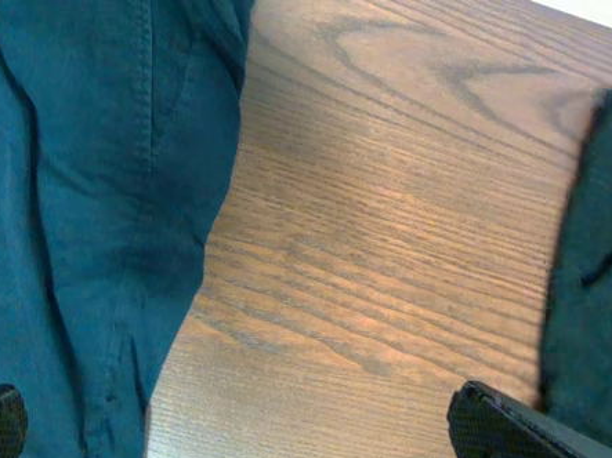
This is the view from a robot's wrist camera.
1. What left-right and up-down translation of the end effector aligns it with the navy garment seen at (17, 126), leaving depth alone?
Left by 116 mm, up by 27 mm
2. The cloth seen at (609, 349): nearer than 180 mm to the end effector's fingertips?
No
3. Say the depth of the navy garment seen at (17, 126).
Roughly 233 mm
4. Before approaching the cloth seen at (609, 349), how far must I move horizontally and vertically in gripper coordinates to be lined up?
Right by 288 mm, down by 150 mm
